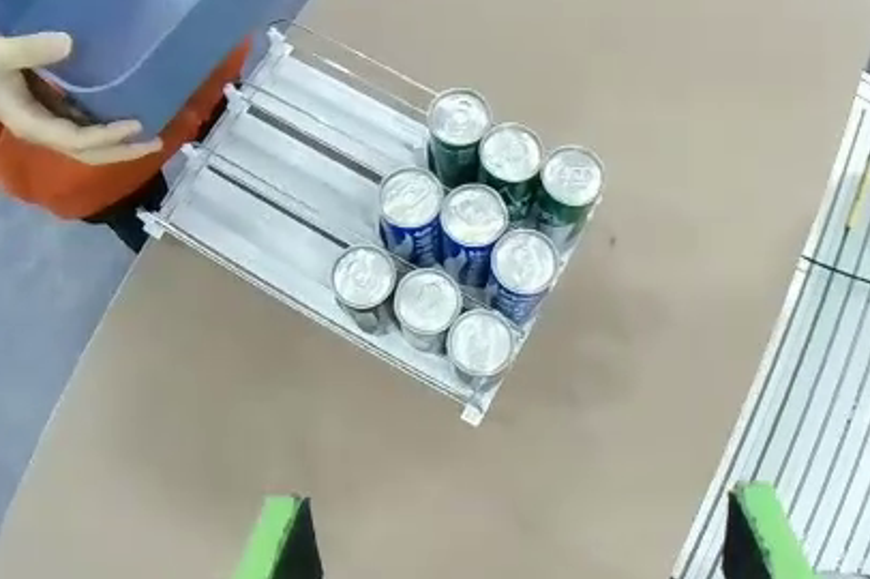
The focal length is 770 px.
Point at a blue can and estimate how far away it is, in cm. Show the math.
Location: (472, 209)
Endpoints: (442, 235), (500, 235)
Apparent size = 500 - 442 = 58 px
True size ≈ 4.4 cm
Depth = focal length × true size / apparent size = 770 × 4.4 / 58 = 58.4 cm
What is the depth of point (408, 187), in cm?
59.7
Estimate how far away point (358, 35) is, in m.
0.786
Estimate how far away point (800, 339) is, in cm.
88.2
